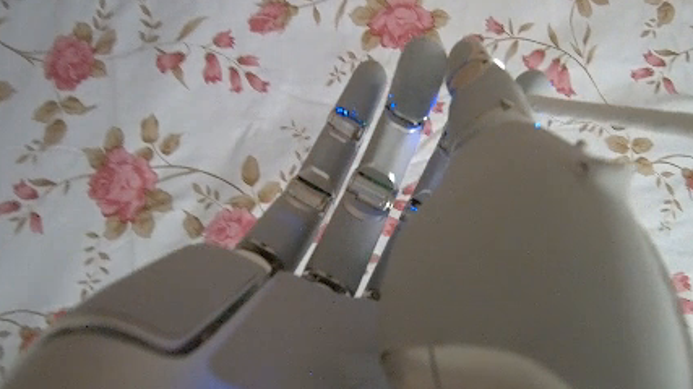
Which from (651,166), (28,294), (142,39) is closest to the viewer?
(651,166)

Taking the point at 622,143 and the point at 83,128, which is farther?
the point at 83,128

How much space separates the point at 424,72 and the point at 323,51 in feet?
0.841

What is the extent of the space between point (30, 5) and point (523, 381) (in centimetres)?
49.9

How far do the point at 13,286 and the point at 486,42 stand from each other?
462 mm

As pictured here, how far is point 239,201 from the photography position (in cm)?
33.7

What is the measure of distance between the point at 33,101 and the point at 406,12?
34.8cm

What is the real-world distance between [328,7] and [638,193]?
33.8 centimetres

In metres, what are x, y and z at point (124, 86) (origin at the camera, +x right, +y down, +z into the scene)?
(-0.198, -0.089, 0.368)

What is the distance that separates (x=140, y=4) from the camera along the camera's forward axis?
38.3 centimetres

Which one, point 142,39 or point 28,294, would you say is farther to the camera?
point 142,39

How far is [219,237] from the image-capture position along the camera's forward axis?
0.331 metres

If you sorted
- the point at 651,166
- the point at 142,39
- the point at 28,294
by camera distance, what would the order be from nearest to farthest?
1. the point at 651,166
2. the point at 28,294
3. the point at 142,39

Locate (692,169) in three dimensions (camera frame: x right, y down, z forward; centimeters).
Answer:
(32.7, -2.3, 29.9)

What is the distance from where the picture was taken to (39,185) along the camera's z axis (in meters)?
0.356

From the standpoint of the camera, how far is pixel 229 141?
1.151 feet

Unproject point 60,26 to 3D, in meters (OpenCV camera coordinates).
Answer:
(-0.258, -0.141, 0.384)

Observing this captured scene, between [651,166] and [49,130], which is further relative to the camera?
[49,130]

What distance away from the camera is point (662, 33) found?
332 mm

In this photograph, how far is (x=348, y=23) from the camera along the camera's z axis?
36.5 centimetres

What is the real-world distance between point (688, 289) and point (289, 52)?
0.419 meters

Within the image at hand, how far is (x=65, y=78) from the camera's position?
1.228ft

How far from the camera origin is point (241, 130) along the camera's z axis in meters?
0.352
